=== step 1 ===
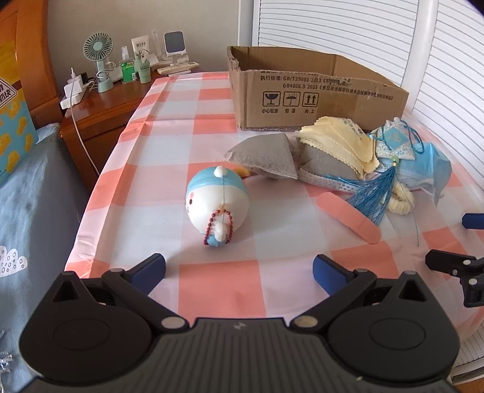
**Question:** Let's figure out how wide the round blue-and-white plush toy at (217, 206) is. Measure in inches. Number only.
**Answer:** 1.6

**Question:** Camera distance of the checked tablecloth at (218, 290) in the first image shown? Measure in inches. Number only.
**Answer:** 5.3

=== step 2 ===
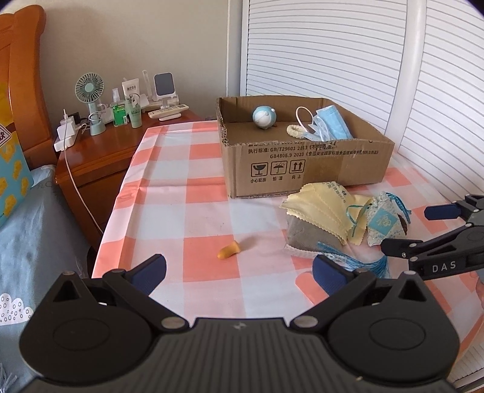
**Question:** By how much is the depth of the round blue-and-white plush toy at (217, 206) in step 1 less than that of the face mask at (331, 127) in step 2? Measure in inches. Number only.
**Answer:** 7.7

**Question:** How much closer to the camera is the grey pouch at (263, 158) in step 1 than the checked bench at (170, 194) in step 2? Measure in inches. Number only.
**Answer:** 4.3

